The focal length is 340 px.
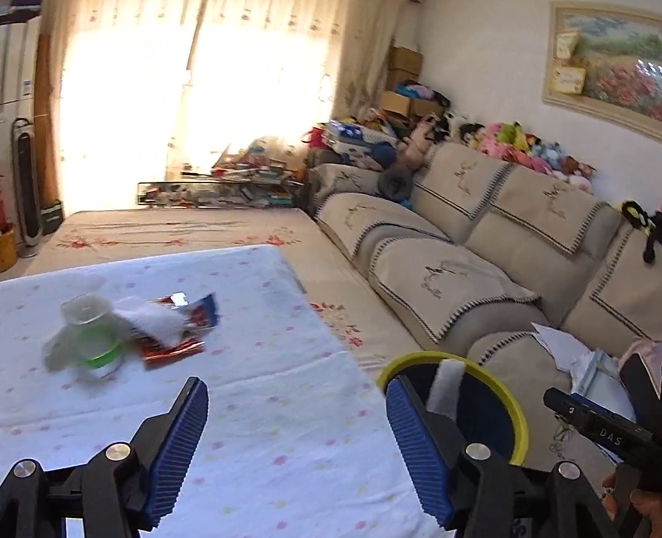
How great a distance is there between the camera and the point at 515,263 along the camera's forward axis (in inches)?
57.78

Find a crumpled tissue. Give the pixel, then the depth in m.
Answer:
(155, 320), 0.324 m

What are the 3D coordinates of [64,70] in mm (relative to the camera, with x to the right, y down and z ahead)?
(-2013, -1671, 1717)

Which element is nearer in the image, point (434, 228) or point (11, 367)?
point (11, 367)

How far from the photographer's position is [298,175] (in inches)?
108.57

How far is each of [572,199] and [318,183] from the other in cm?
168.1

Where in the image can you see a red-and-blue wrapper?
(203,313)

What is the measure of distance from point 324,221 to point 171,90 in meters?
1.640

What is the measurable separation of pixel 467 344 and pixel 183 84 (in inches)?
103.82

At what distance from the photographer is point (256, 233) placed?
81.44 inches

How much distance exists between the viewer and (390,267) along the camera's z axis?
1.484 metres

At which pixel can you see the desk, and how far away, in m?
(240, 490), 0.213 m

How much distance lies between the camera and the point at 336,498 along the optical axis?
22.3cm

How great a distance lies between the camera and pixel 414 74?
2634 millimetres

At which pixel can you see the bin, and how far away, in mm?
(514,412), 411 mm

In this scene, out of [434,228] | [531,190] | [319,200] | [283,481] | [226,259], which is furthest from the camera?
[319,200]

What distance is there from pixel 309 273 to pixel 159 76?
2022 millimetres

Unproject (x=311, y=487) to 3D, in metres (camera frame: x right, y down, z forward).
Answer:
(-0.012, 0.171, 0.228)

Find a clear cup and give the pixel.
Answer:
(89, 333)

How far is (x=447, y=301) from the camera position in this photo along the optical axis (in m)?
1.174

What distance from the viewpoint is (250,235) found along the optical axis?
6.601 ft
